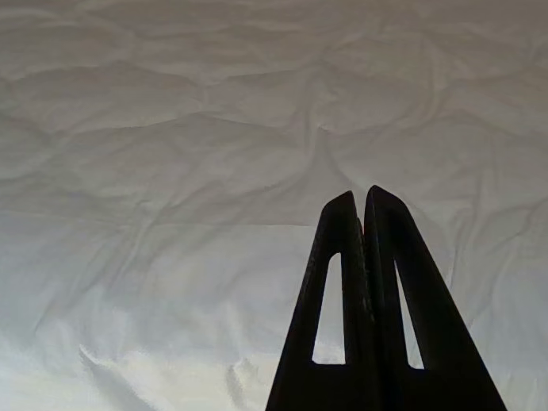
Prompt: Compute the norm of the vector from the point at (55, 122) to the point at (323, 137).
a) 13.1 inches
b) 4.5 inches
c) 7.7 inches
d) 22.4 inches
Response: a)

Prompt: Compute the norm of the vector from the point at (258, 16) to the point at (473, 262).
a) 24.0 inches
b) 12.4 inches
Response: a)

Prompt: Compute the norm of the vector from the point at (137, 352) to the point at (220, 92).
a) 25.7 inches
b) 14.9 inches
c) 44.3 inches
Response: b)

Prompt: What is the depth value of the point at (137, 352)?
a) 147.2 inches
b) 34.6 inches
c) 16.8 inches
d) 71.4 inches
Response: c)

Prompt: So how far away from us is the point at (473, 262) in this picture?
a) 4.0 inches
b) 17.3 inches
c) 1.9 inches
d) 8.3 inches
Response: b)

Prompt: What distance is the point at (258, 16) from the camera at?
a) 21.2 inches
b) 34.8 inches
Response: b)

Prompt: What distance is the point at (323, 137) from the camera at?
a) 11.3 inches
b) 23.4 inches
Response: b)

